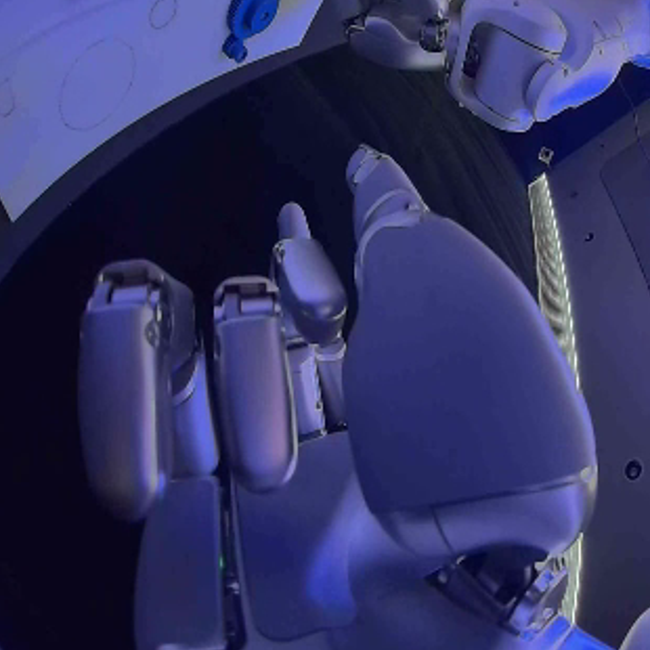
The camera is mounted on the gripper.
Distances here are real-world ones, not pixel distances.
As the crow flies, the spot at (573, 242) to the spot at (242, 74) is 216 cm.
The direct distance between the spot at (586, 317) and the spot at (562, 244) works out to 60 cm.
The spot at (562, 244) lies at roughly 150 cm from the camera.
